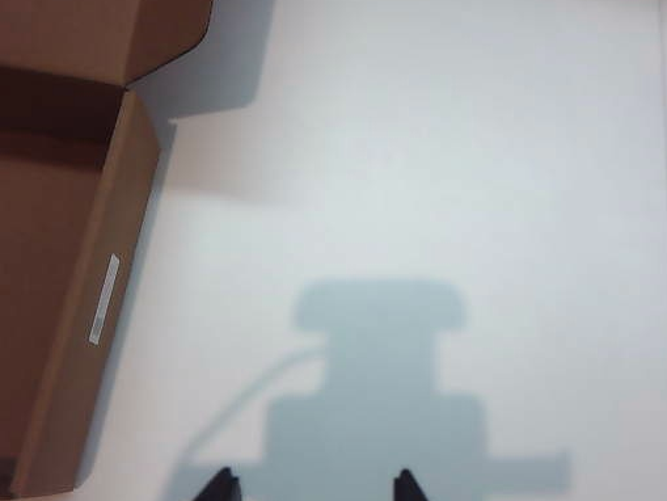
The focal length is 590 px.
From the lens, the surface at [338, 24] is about 39 cm away.
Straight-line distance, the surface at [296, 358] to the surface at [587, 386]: 16 cm.
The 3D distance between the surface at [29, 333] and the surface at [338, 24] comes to 26 cm.
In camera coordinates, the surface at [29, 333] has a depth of 32 cm.
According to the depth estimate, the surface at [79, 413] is 29 cm from the camera.
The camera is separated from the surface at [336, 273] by 34 cm.
